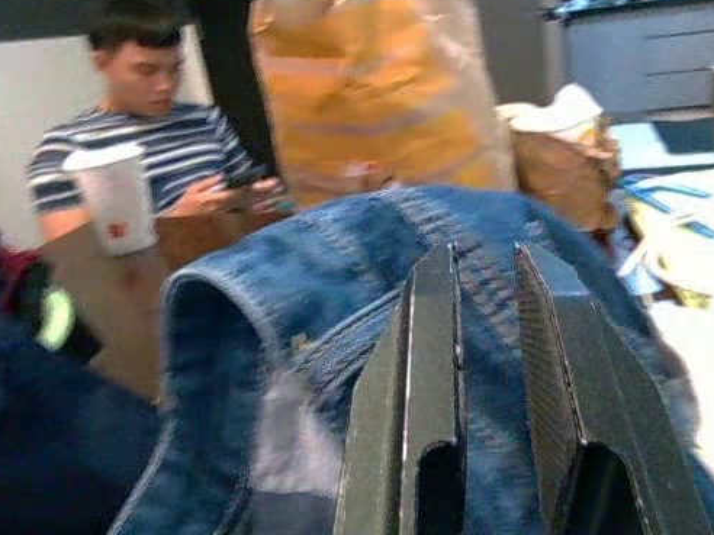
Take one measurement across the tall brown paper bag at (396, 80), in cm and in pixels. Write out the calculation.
Actual size: about 17.5 cm
Opposite edges: (267, 110), (484, 60)
Size in the image = sqrt((484 - 267)^2 + (110 - 60)^2) = 223 px
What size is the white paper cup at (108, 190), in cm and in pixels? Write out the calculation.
Actual size: about 12.6 cm
Opposite edges: (101, 150), (120, 254)
Size in the image = sqrt((120 - 101)^2 + (254 - 150)^2) = 106 px
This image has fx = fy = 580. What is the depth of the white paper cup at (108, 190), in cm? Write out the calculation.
Distance = focal length * actual size / size in the image = 580 * 12.6 / 106 = 68.9 cm
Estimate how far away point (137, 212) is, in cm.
69.9
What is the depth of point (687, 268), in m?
0.399
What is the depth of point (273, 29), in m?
0.401
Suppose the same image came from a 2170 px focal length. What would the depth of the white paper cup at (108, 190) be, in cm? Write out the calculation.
Distance = focal length * actual size / size in the image = 2170 * 12.6 / 106 = 257.9 cm
